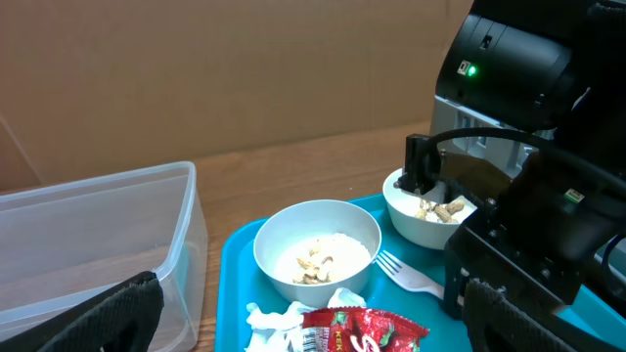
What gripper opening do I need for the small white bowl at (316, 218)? ~117 mm
